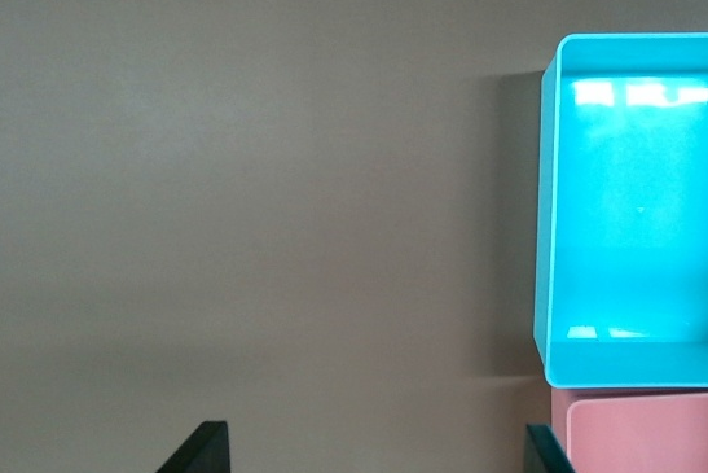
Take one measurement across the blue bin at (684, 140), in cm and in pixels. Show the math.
Physical size ≈ 32.0 cm
Edge pixels: (680, 34), (680, 386)
Size in pixels = 386 - 34 = 352 px
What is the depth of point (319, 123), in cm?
52.8
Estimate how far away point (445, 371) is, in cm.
57.4
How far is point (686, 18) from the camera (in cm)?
50.6
